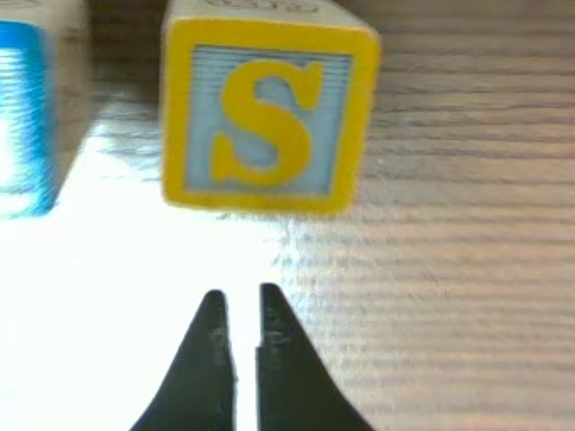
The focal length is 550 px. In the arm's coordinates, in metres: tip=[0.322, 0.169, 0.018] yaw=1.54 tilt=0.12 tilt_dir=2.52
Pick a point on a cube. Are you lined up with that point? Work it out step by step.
Cube: pixel (271, 53)
Spot straight below the gripper: (220, 248)
Offset right in the picture ~ 0.006 m
Offset up in the picture ~ 0.049 m
Picture right, in the arm's axes = (cos(yaw), sin(yaw)) = (cos(1.54), sin(1.54)) = (0.031, 1.000)
Picture up, in the arm's axes = (-sin(yaw), cos(yaw)) = (-1.000, 0.031)
Move = offset right * picture right + offset up * picture up = 0.006 * (0.031, 1.000) + 0.049 * (-1.000, 0.031) = (-0.049, 0.008) m
New position = tip + move = (0.322, 0.169) + (-0.049, 0.008) = (0.273, 0.177) m
Distance to move = sqrt((-0.049)**2 + 0.008**2) = 0.050 m
Lined up (within 0.02 m)? 0.050 >= 0.02, so no
